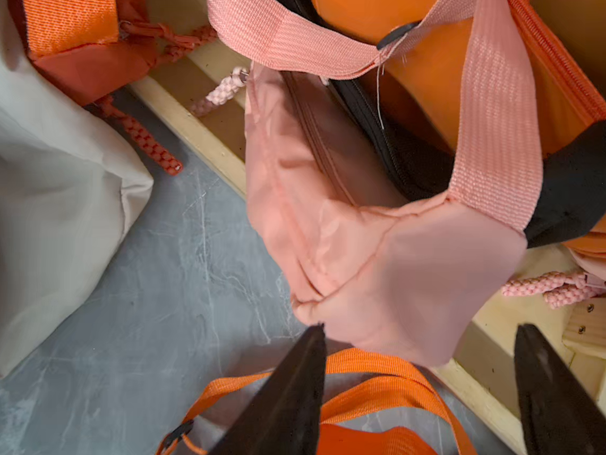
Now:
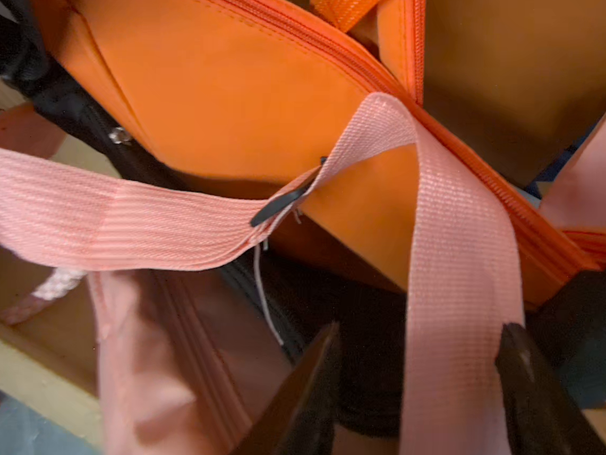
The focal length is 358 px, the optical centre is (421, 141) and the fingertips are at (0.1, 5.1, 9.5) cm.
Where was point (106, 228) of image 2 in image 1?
[277, 40]
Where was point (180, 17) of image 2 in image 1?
out of view
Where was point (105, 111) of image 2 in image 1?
out of view
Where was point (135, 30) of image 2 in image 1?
out of view
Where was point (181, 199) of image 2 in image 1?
[326, 33]
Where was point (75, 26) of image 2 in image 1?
out of view
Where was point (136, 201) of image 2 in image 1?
[297, 27]
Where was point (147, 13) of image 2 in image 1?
out of view
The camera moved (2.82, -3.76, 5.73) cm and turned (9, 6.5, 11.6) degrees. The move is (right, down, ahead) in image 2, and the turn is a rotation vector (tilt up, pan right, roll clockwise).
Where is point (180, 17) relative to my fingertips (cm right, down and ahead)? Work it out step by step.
Same point in image 1: out of view, so can't triangulate
Estimated depth ~ 15.6 cm
Right of the camera ~ -10.5 cm
Down from the camera ~ -5.0 cm
Offset = (right, down, depth) - fingertips = (-10.5, -5.0, 15.6) - (0.1, 5.1, 9.5) = (-10.6, -10.1, 6.1) cm
Between the fingers? no
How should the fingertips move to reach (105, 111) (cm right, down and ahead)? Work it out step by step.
Same point in image 1: out of view, so can't triangulate
Estimated depth ~ 18.9 cm
Right of the camera ~ -16.7 cm
Down from the camera ~ -1.4 cm
Offset = (right, down, depth) - fingertips = (-16.7, -1.4, 18.9) - (0.1, 5.1, 9.5) = (-16.8, -6.5, 9.4) cm
Between the fingers? no
